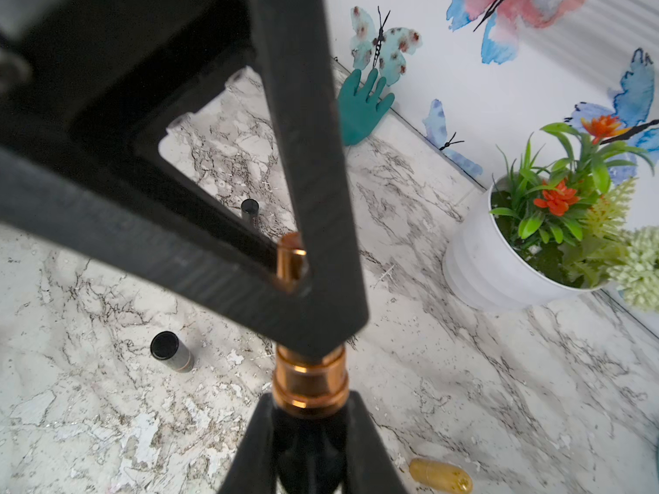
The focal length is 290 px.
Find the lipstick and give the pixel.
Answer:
(309,378)

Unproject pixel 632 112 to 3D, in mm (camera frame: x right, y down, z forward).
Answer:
(342, -143, 366)

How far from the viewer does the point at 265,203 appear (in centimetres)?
37.3

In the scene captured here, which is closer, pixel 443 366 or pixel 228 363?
pixel 228 363

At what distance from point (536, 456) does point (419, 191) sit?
0.316 m

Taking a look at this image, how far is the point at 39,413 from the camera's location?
0.222 meters

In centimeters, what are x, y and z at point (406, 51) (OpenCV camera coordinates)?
(12.5, -30.3, 49.8)

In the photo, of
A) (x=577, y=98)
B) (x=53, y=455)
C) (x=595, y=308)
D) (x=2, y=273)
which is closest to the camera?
(x=53, y=455)

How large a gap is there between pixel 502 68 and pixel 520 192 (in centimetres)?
23.5

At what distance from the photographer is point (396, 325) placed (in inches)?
13.46

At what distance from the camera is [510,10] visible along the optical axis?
0.390 meters

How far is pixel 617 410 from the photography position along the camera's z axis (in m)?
0.365

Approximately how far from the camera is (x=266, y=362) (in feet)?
0.941

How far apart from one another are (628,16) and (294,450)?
493 millimetres

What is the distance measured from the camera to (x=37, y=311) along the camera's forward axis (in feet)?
0.829

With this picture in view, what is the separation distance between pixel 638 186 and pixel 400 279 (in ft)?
1.014

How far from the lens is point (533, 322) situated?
39.3 cm

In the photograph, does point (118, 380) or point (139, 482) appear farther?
point (118, 380)
